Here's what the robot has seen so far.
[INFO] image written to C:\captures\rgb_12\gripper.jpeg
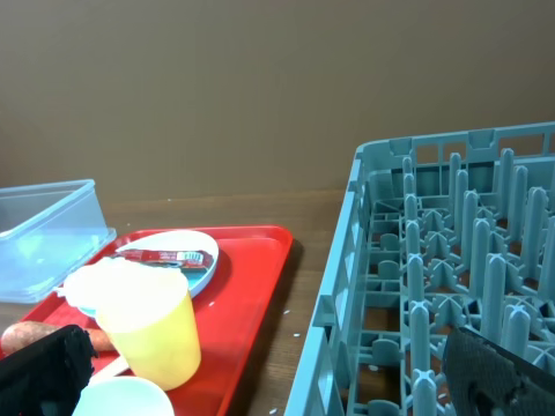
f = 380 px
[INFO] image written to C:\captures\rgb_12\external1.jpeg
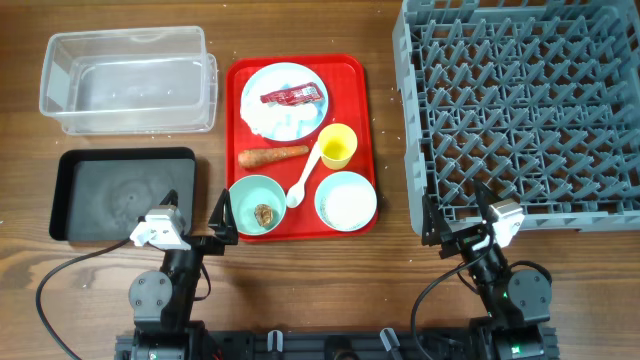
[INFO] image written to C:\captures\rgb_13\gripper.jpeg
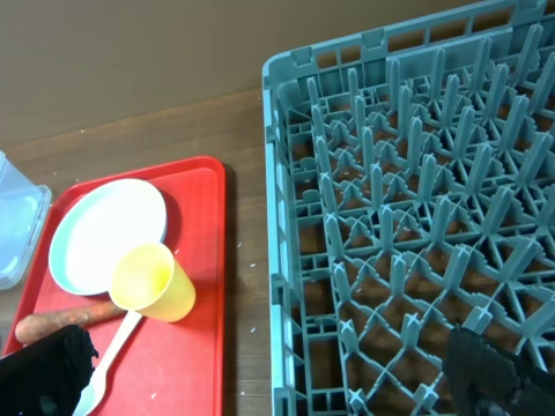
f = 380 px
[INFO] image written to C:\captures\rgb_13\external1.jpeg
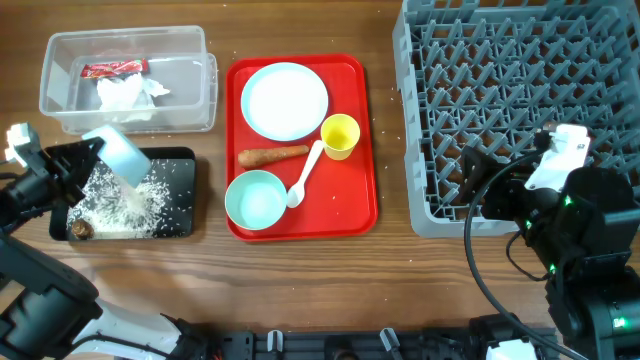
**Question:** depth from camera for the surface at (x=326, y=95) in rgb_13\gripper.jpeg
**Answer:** The depth is 56.1 cm.

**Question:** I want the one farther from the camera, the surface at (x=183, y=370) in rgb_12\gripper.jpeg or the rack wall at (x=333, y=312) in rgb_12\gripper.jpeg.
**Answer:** It's the surface at (x=183, y=370) in rgb_12\gripper.jpeg.

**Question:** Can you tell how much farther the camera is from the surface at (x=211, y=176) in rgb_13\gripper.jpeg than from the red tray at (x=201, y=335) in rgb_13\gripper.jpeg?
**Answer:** By about 13.0 cm.

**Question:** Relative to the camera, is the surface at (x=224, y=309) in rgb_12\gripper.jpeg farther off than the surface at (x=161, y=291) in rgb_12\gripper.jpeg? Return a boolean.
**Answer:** True

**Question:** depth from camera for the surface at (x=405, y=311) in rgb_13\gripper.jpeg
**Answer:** 38.8 cm.

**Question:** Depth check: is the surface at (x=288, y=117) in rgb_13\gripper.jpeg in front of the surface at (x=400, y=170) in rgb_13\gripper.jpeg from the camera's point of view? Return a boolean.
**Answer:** False

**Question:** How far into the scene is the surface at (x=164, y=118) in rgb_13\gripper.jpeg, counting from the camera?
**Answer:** I'd say 66.5 cm.

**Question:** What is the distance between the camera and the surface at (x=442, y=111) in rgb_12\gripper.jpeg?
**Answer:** Close to 54.3 cm.

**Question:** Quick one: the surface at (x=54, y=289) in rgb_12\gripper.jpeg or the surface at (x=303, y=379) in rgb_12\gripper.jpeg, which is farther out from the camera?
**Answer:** The more distant is the surface at (x=54, y=289) in rgb_12\gripper.jpeg.

